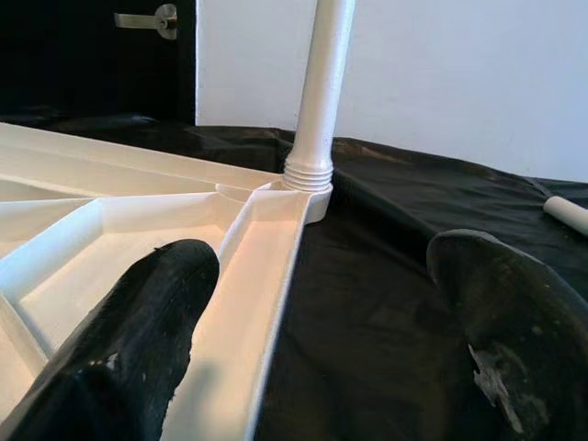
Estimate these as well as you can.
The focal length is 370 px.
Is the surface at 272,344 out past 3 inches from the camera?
Yes.
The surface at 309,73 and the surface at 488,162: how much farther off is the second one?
12.5 inches.
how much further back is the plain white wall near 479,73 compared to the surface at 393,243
10.8 inches.
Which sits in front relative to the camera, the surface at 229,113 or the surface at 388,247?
The surface at 388,247.
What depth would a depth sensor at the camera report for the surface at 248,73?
25.0 inches.
